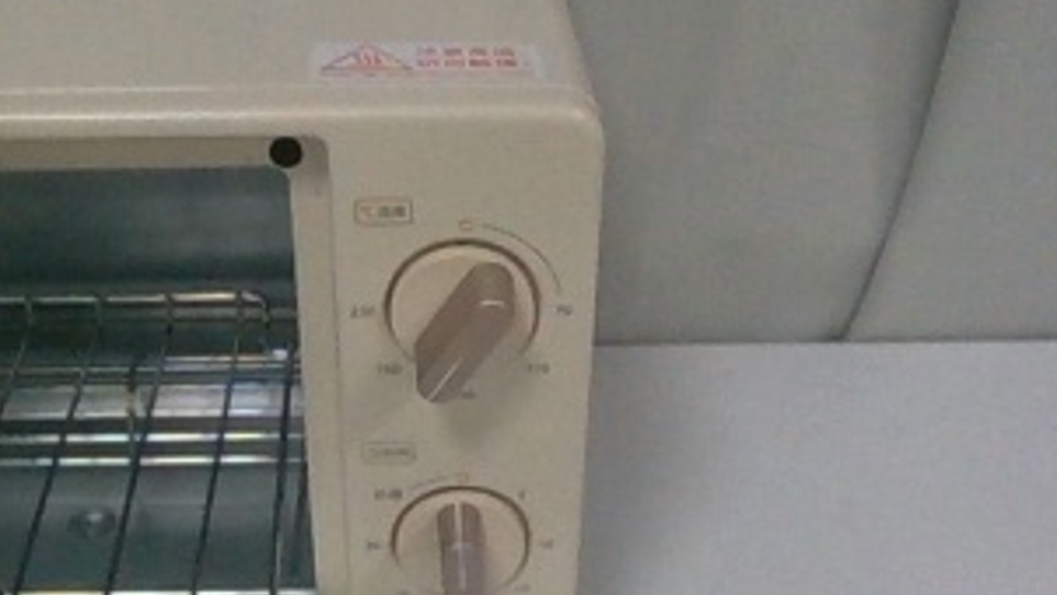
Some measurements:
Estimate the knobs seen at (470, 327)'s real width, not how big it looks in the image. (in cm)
I'd say 3.5 centimetres.

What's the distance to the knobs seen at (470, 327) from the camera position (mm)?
I'd say 326 millimetres.

